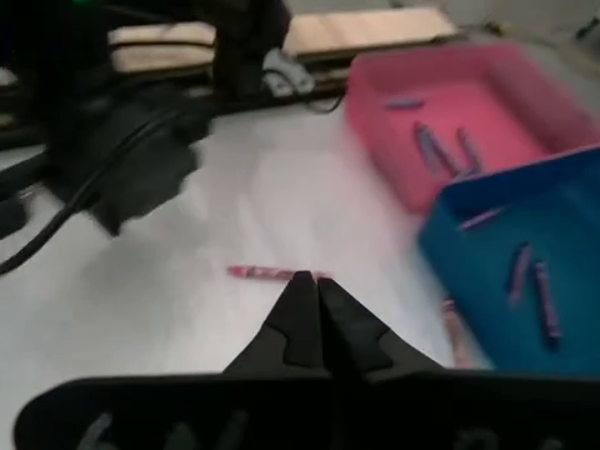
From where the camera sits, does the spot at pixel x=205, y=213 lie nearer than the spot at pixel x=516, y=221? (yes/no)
Yes.
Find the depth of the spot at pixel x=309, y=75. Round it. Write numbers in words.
Nineteen inches.
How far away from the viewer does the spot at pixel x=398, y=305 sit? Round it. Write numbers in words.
Fifteen inches.
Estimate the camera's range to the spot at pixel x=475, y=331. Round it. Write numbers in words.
Fourteen inches.
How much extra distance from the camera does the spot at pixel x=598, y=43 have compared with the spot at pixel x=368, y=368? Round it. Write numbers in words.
One hundred three inches.
